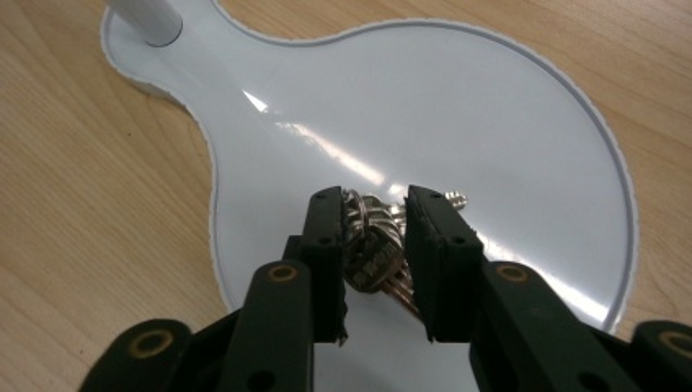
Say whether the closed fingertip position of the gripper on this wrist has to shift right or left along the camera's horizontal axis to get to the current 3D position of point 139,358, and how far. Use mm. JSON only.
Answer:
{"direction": "left", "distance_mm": 39}

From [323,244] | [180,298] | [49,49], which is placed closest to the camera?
[323,244]

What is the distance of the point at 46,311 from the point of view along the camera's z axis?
163 mm

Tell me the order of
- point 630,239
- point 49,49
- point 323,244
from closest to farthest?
1. point 323,244
2. point 630,239
3. point 49,49

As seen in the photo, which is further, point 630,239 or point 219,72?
point 219,72

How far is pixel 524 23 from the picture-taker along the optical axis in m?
0.163

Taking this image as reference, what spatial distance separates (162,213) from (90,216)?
36mm

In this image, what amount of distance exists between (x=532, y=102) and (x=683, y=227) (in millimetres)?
80

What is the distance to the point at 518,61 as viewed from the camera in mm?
149

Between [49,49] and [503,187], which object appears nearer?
[503,187]

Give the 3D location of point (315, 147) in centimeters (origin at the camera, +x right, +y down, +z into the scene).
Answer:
(-1.3, -2.0, 15.2)

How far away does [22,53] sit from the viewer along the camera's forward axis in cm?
18.4

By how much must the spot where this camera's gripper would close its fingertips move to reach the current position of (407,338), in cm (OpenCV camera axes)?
(1.5, 4.9, 2.5)

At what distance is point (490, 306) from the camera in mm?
66

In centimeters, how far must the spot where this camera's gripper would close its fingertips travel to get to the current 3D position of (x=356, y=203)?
1.1

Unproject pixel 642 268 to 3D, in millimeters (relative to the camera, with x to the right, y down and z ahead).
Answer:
(121, 30, 144)

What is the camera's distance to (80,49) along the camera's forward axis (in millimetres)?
182

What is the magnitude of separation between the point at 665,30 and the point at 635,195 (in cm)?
7.6

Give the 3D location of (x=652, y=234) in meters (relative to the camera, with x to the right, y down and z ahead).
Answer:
(0.127, 0.016, 0.145)

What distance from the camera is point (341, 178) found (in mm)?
149

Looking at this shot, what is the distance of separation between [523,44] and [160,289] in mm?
199

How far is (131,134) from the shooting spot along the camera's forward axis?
0.565 feet

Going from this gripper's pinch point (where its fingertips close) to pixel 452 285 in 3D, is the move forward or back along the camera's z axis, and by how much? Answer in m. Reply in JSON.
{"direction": "back", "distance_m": 0.037}

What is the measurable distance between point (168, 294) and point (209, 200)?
46mm

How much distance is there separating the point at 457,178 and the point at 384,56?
0.062m

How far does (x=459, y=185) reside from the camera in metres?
0.145

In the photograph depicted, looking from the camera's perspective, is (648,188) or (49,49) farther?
(49,49)
